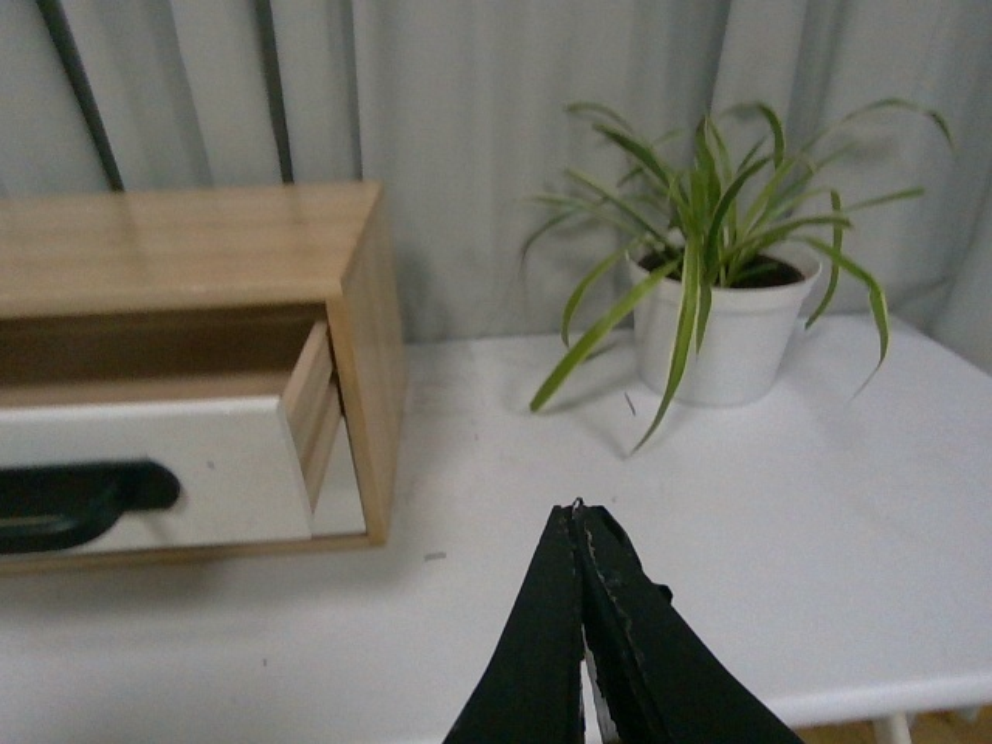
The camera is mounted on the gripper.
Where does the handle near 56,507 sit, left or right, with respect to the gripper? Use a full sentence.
The side of the gripper that the handle near 56,507 is on is the left.
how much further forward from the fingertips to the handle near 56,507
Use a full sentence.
Along the tool axis, the handle near 56,507 sits beyond the tool tip by 4.5 in.
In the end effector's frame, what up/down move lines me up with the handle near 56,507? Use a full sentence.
For the arm to point straight at the handle near 56,507, its up/down shift in the gripper's own frame is 4.0 in down.
